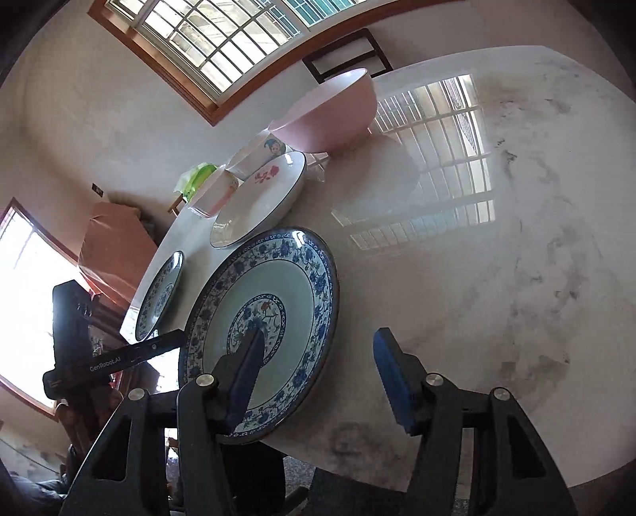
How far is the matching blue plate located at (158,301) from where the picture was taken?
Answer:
around 39.0 cm
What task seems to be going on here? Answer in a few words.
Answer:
Handling dishes on a table
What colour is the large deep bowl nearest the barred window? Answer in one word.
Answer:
Pink
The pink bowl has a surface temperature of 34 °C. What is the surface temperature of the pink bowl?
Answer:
The pink bowl's surface temperature is 34 °C.
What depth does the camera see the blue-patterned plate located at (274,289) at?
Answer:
around 20.3 cm
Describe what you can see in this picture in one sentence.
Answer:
Your gripper is held near a glossy marble-look table with patterned plates and several bowls along one side, in a room with bright windows.
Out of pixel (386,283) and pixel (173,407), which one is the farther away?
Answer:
pixel (386,283)
